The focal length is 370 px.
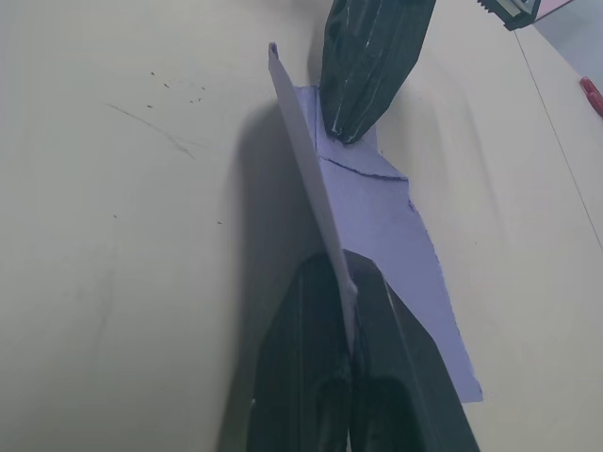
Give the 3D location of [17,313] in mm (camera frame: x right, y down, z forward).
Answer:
(-50, 16, 64)

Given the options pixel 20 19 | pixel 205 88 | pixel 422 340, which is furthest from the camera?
pixel 205 88

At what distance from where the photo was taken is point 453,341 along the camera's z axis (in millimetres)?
124

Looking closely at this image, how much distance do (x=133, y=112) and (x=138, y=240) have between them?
35 millimetres

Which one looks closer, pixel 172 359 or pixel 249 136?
pixel 172 359

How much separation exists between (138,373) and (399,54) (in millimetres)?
129

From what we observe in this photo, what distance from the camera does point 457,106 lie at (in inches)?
8.52

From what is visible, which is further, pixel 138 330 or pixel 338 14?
pixel 338 14

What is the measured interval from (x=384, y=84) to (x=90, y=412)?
127 mm

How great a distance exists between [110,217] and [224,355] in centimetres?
3.9

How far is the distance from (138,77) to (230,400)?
0.276 ft

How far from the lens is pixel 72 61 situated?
3.51 inches

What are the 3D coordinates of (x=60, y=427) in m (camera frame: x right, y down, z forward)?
(-0.041, 0.034, 0.061)

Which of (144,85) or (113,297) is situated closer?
(113,297)

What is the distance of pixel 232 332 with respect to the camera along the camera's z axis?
8.4 cm

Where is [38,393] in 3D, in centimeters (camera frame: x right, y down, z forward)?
(-4.4, 2.9, 6.1)

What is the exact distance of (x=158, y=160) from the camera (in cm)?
9.1

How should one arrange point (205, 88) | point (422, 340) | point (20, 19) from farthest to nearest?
point (205, 88) → point (20, 19) → point (422, 340)

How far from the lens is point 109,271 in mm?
75

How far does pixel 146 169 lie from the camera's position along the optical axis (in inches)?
3.48

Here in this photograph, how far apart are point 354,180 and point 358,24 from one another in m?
0.05

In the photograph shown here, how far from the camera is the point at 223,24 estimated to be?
126 millimetres

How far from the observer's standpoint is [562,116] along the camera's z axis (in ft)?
1.23
